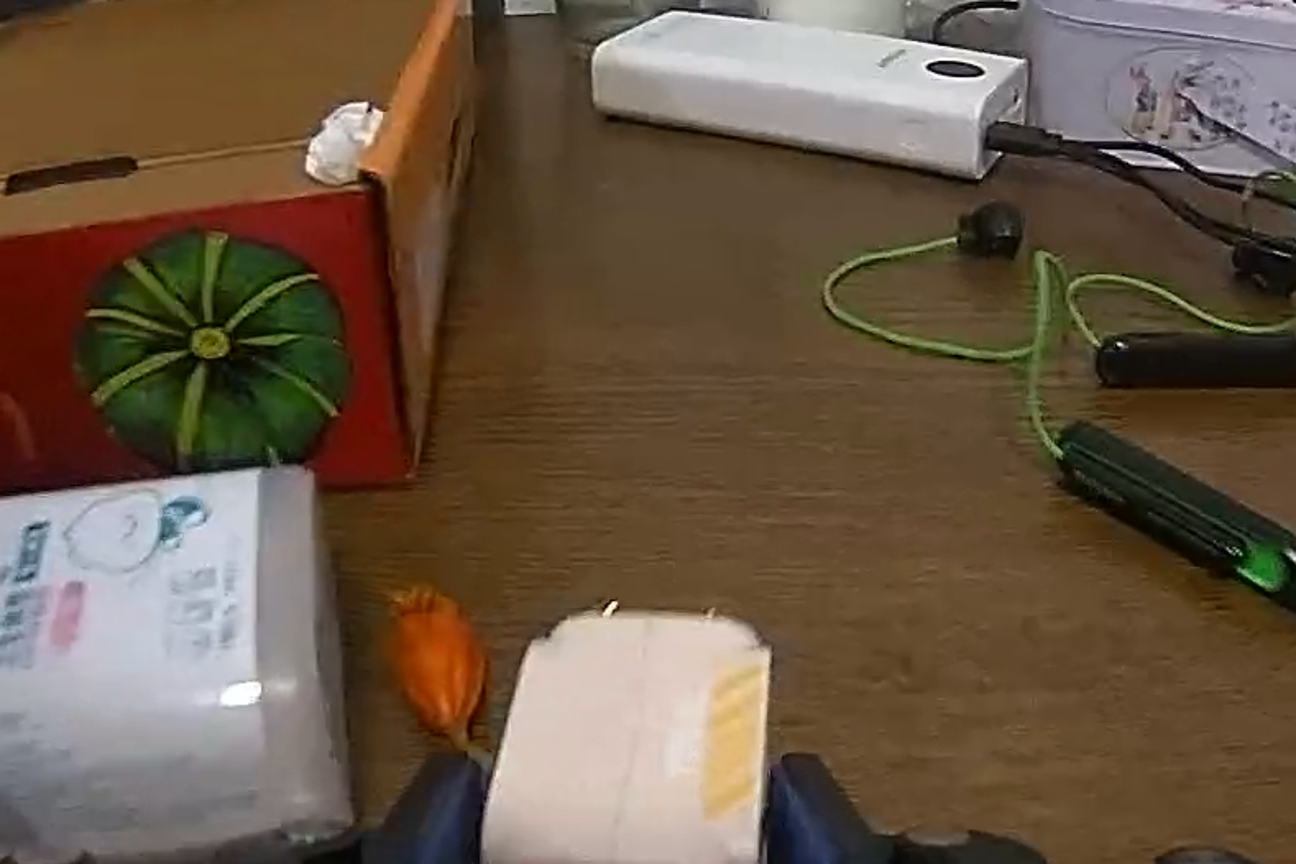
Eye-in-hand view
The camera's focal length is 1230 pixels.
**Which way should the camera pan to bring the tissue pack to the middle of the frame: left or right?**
left

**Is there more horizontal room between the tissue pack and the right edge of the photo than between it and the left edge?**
yes

